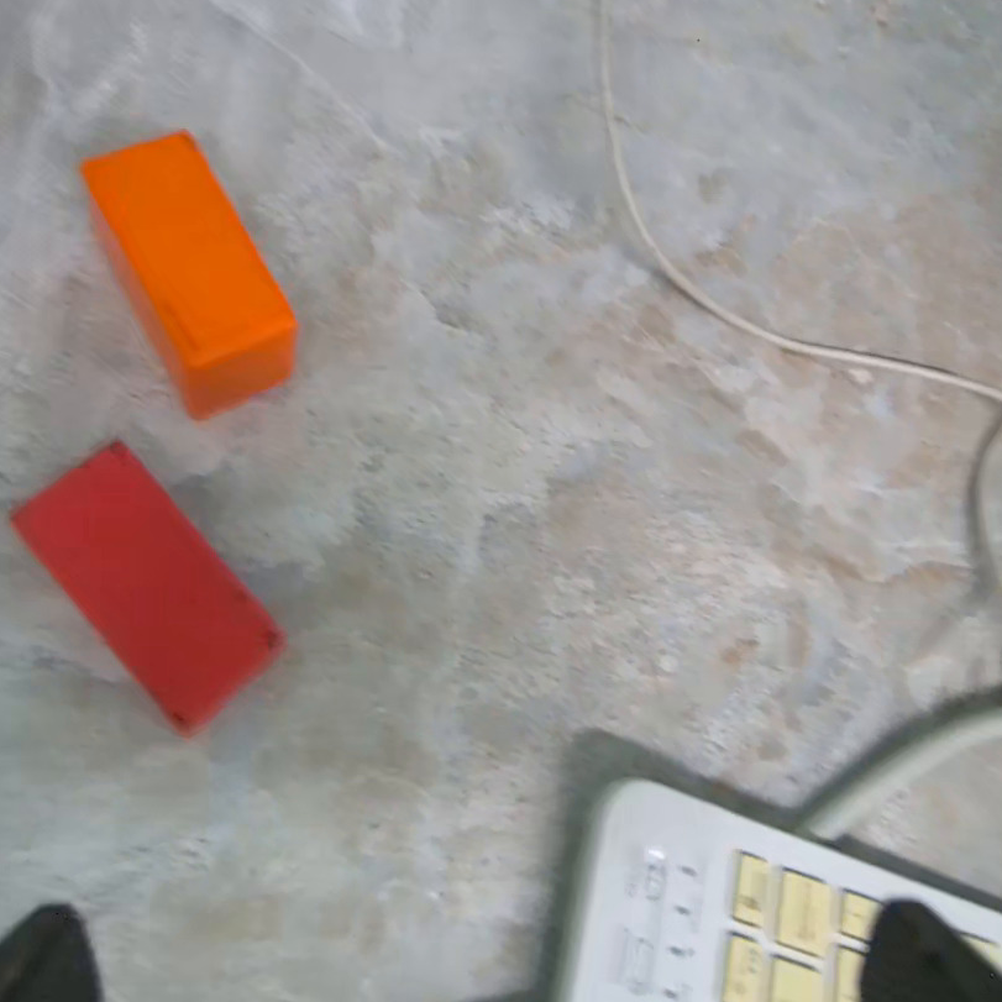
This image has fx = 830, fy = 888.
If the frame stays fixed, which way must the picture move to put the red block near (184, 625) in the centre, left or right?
Right.

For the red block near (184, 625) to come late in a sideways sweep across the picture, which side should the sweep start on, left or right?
Right.

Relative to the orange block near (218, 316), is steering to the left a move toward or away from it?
Toward.

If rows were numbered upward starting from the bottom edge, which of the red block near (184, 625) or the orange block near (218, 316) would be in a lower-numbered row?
The red block.

